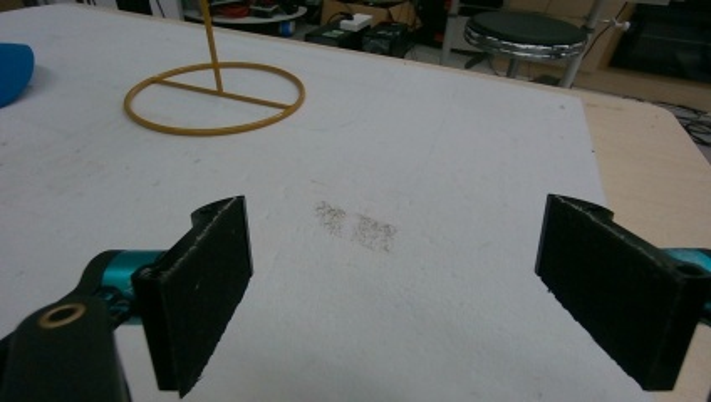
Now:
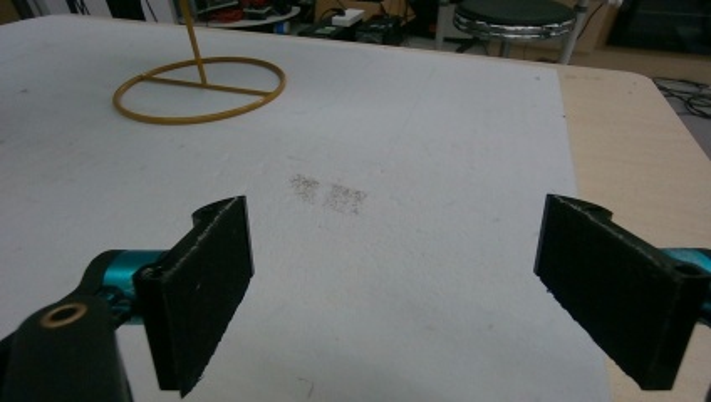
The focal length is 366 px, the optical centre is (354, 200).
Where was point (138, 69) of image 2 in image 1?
[150, 70]
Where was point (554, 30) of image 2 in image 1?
[564, 51]
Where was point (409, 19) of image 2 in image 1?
[417, 27]
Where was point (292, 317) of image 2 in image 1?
[325, 372]
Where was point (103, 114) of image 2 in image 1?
[112, 119]
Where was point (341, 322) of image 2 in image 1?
[378, 381]
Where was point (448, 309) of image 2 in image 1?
[492, 370]
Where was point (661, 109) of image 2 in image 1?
[686, 147]
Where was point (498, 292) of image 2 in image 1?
[544, 353]
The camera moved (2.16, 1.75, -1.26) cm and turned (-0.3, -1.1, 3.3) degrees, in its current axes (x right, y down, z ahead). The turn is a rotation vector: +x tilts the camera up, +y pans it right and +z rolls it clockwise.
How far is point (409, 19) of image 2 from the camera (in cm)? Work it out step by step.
Match in image 1: (417, 27)
Lens distortion: small
Without the rotation = (417, 27) rotated by (0.3, 1.1, -3.3) degrees = (414, 21)
Shift in x = 414 - 409 = 5 px, too small to triangulate
Depth ≈ 256.9 cm
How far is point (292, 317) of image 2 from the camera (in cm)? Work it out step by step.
Match in image 1: (325, 372)
Lens distortion: small
Without the rotation = (325, 372) rotated by (0.3, 1.1, -3.3) degrees = (342, 371)
Shift in y = 371 - 317 = 54 px
Pixels from centre = 371 - 200 = 171 px
Depth = (focal length * move down - pixels from centre * move ahead) / shift = (366 * 1.75 - 171 * (-1.26)) / 54 = (640.5 - (-215.46)) / 54 = 855.96 / 54 = 15.9 cm
